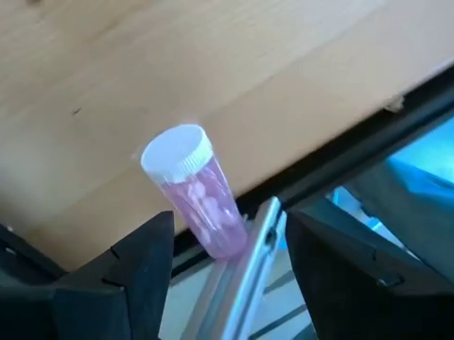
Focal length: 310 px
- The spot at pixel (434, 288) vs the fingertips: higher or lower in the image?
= lower
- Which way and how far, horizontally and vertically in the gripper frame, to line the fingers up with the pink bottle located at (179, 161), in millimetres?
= left 17, up 22
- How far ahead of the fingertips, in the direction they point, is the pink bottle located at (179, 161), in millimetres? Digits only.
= 6
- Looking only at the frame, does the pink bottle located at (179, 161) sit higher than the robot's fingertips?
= yes
